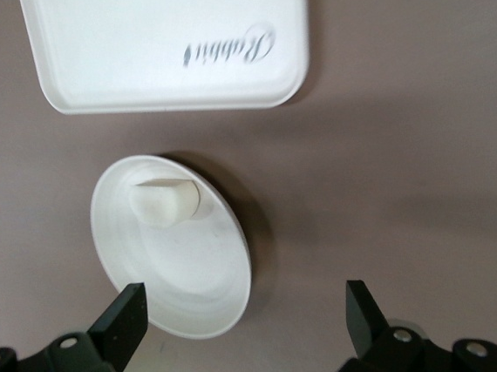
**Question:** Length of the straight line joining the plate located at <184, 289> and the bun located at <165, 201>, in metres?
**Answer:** About 0.130 m.

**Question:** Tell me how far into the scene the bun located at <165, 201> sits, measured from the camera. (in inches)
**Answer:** About 11.6 in.

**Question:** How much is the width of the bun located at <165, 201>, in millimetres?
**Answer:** About 44 mm.

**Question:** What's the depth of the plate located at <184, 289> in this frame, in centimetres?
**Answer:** About 37.1 cm.

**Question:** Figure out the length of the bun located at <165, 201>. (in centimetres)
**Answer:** About 6.3 cm.

